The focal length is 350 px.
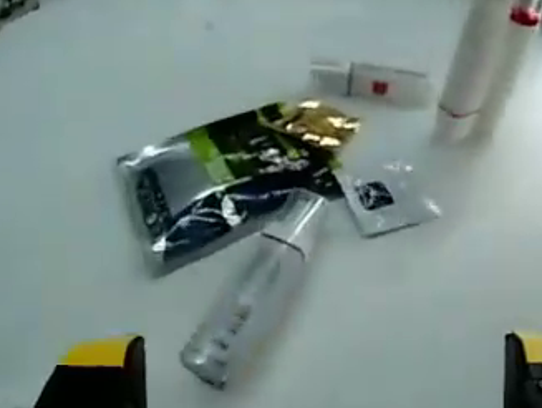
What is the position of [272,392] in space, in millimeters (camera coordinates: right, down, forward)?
(-2, 95, 159)

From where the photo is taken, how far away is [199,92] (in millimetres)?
336

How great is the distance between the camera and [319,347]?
174 millimetres

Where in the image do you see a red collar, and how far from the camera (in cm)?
[524,17], 19.9 cm

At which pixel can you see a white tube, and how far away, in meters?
(473,34), 0.200 meters

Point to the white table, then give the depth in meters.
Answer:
[48, 113], 0.330 meters

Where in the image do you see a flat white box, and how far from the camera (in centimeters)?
[367,82], 30.9 centimeters

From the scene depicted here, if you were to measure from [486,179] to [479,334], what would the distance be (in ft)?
0.459

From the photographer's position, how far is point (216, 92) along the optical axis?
336 millimetres

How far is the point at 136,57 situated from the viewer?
15.83 inches

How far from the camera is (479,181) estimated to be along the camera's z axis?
0.249 metres

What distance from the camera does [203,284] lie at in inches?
7.89

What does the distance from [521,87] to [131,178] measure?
47.4cm

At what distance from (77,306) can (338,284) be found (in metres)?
0.163

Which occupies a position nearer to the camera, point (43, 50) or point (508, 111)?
point (508, 111)

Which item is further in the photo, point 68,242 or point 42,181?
point 42,181

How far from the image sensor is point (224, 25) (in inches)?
18.13

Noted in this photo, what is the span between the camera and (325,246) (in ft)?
0.708

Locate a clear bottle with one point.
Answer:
[252,307]

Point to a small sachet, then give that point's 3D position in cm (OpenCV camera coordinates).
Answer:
(385, 198), at (8.0, -0.4, 23.7)

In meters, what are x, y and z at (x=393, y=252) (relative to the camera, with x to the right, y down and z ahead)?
(0.077, 0.032, 0.211)

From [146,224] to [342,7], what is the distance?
0.499 metres

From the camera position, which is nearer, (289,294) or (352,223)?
(289,294)
